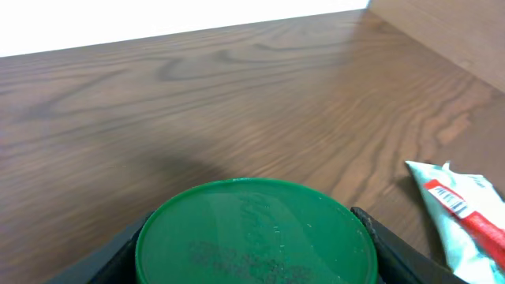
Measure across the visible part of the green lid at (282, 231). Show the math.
Real size ≈ 6.2 cm
Edge pixels: (141, 231), (365, 231)
Apparent size = 365 - 141 = 224 px
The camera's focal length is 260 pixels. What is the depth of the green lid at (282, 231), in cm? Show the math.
Depth = focal length · real size / apparent size = 260 · 6.2 / 224 = 7.2 cm
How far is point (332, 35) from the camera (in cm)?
50.3
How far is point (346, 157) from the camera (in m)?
0.293
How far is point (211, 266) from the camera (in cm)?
6.2
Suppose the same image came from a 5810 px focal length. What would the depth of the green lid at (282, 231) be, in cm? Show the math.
Depth = focal length · real size / apparent size = 5810 · 6.2 / 224 = 160.8 cm
